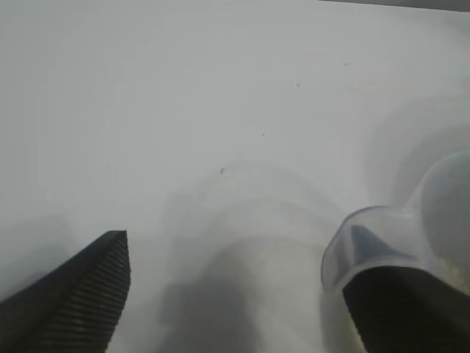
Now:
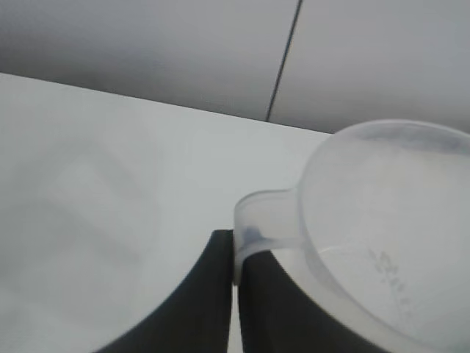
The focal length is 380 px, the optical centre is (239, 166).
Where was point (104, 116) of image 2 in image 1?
out of view
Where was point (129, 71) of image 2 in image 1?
out of view
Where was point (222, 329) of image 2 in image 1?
on the gripper
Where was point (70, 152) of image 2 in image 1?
out of view
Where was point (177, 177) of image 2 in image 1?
[56, 38]
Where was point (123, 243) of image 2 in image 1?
out of view
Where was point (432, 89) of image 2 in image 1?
out of view
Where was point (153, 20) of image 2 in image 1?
out of view
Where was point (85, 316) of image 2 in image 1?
out of view
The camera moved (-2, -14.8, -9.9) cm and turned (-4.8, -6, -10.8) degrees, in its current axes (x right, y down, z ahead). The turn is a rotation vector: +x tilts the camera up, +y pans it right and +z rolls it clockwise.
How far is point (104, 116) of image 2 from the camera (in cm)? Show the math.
In image 1: out of view, so can't triangulate
Depth by eye ≈ 41.6 cm
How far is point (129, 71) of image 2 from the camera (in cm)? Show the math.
In image 1: out of view, so can't triangulate
Depth by eye ≈ 50.8 cm
